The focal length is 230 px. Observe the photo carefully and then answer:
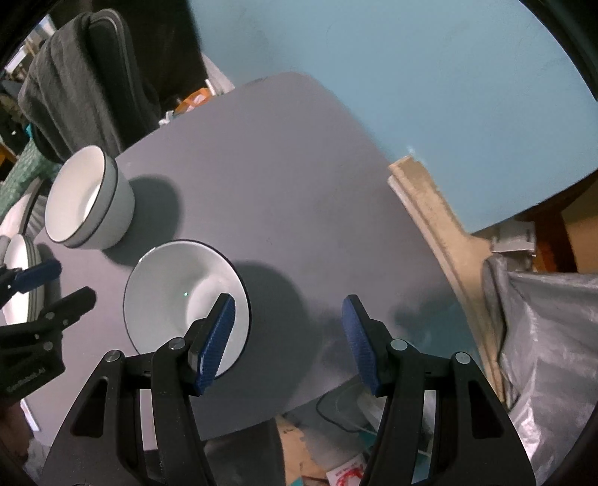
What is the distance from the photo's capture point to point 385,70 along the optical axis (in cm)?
16.4

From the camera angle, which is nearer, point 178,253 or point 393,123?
point 178,253

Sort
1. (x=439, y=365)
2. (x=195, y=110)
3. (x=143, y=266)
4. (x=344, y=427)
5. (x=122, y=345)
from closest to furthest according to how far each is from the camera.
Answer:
(x=439, y=365) → (x=143, y=266) → (x=122, y=345) → (x=195, y=110) → (x=344, y=427)

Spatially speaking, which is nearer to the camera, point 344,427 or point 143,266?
point 143,266

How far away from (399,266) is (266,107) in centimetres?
26.9

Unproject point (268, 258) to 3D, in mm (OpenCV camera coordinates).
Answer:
(-31, 16, 234)

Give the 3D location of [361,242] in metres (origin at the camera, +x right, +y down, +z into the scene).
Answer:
(0.067, -0.001, 0.243)

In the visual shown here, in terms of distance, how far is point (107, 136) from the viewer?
31.6 centimetres

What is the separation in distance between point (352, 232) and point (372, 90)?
0.158 m

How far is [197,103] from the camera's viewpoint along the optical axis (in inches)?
29.54

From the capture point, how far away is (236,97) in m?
0.285

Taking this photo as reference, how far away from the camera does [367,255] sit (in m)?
0.240

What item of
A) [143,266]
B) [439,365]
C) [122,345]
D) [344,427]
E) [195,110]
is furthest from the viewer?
[344,427]

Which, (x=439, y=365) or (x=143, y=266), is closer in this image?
(x=439, y=365)

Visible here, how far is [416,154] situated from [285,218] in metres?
0.155

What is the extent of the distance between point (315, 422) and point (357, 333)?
978 millimetres

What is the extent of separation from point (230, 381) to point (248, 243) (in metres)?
0.148

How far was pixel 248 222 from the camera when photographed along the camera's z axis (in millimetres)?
242

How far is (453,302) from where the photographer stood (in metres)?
0.225

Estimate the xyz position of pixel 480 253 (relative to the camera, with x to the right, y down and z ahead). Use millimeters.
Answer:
(187, 11, 183)

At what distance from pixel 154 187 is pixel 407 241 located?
1.030 feet

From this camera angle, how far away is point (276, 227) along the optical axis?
0.242 meters

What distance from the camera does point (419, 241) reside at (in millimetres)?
244
